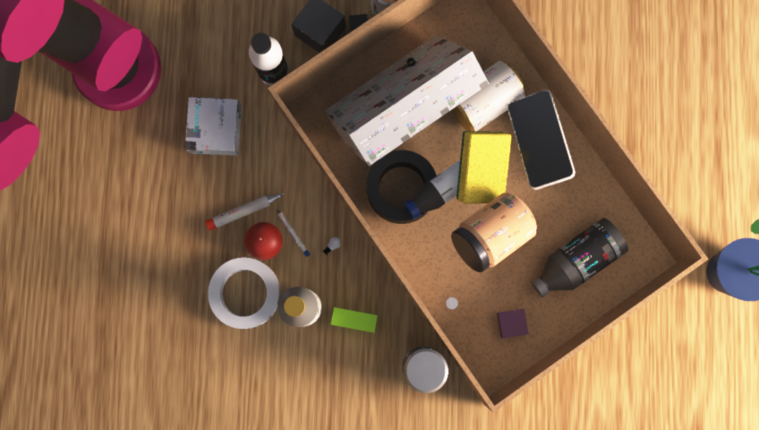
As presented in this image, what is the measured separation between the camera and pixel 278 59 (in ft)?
4.62

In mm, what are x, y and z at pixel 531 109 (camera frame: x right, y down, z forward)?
(241, -167, 1434)

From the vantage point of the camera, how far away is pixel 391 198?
149.2 centimetres

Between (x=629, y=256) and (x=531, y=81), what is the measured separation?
334 mm

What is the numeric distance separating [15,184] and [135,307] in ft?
0.95

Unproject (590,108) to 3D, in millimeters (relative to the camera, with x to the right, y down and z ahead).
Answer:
(327, -164, 1397)

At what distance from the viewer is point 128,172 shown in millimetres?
1502

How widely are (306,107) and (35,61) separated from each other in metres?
0.47

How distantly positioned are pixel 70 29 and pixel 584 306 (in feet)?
2.92

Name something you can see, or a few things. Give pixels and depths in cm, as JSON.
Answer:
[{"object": "phone", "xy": [541, 140], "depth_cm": 141.8}, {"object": "pencil", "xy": [293, 233], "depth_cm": 148.2}]

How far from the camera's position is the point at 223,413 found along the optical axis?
1.46 metres

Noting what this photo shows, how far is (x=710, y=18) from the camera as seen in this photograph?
1529 millimetres

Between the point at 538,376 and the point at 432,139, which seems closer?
the point at 538,376

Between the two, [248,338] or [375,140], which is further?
[248,338]

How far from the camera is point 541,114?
1.43 meters

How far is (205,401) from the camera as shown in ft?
4.79

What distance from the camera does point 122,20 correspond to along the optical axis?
1337 mm
